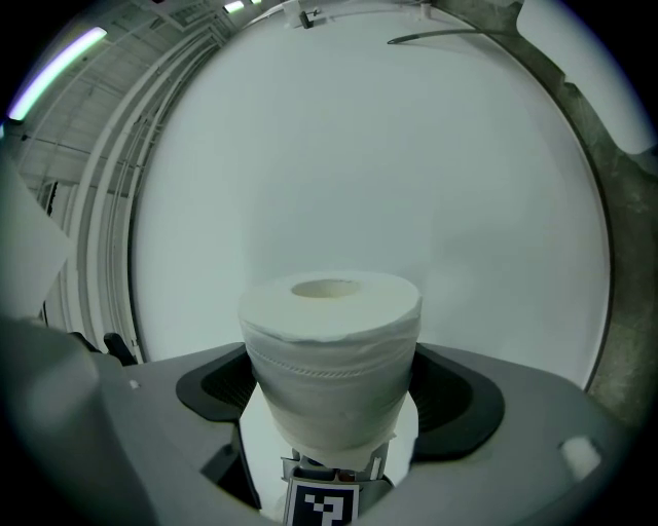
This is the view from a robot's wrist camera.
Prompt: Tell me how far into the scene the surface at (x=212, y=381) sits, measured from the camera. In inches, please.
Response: about 1.9 in

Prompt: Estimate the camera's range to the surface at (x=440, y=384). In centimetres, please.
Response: about 5.7 cm

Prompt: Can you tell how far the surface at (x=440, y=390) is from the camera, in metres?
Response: about 0.056 m

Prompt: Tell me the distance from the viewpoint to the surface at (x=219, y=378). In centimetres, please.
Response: about 5.4 cm

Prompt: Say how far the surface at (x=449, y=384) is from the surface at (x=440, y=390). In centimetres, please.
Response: about 1.0 cm

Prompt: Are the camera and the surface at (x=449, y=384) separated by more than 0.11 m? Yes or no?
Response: no

